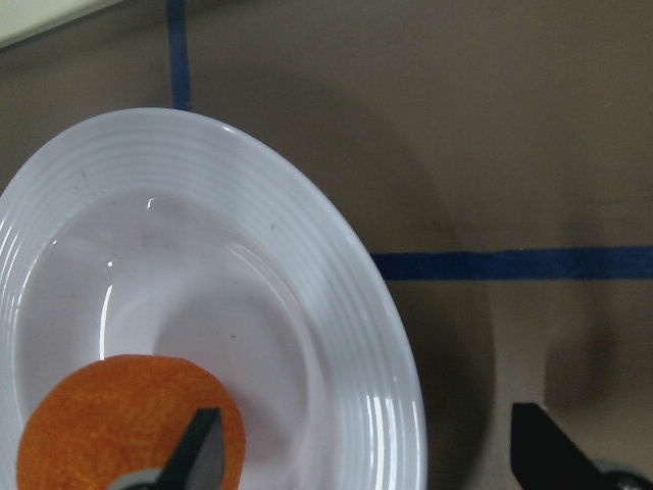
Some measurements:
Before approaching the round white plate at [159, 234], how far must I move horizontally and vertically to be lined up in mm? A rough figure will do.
81 left, 58 up
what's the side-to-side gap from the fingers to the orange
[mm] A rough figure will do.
79 left
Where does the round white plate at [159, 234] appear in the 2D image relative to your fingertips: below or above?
above
